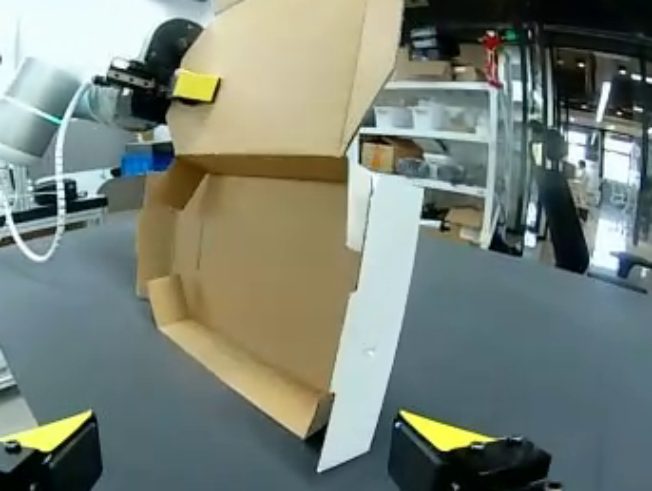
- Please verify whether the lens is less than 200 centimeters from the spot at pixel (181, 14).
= no
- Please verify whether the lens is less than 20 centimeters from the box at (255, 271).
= no
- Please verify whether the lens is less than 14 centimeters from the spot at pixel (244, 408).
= no
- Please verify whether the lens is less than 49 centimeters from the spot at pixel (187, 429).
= yes
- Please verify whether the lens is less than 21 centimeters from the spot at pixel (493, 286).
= no
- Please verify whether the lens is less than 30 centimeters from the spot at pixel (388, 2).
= yes
